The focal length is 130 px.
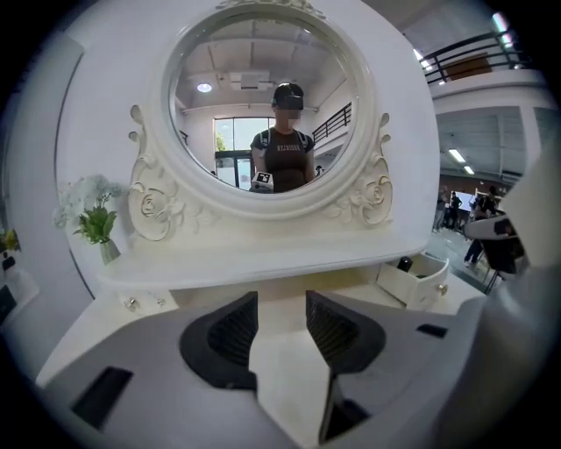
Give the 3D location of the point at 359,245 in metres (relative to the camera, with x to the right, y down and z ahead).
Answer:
(0.156, 0.043, 0.246)

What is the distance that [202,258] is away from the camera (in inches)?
8.29

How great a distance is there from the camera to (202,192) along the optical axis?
0.215 meters

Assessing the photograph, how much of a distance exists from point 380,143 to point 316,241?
0.996 feet

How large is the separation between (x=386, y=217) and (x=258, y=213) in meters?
0.358

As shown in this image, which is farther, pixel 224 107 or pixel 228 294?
pixel 224 107

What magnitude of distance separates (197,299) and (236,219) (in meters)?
0.181

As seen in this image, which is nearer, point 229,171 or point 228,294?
point 228,294

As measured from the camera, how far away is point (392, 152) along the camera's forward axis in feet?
1.119

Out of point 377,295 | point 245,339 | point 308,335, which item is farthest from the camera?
point 377,295

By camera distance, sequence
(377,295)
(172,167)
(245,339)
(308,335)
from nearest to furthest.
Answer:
1. (245,339)
2. (308,335)
3. (172,167)
4. (377,295)

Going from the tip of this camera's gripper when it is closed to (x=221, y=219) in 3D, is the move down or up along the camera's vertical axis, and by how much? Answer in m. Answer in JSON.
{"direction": "up", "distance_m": 0.064}

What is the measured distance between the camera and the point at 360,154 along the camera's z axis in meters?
0.251

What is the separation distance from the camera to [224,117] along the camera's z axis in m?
3.453

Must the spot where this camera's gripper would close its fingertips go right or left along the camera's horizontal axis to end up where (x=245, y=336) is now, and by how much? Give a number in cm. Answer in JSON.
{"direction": "left", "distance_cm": 3.7}

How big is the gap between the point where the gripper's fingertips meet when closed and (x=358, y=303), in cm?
5.6

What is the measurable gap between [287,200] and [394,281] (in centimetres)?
27.0

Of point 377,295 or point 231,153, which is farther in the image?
point 231,153

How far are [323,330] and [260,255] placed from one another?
0.164 m

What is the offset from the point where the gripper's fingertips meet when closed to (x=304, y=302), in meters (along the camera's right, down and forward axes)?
(0.031, 0.092, 0.113)

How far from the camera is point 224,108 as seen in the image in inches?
131.33

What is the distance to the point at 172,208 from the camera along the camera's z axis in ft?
0.714

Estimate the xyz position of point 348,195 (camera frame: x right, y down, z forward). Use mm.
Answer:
(154, -69, 291)

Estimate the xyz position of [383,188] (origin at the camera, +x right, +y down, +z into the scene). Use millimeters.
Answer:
(274, -99, 305)

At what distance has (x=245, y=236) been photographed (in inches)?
10.67

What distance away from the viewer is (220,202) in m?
0.227

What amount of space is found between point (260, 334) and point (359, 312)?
17.2cm
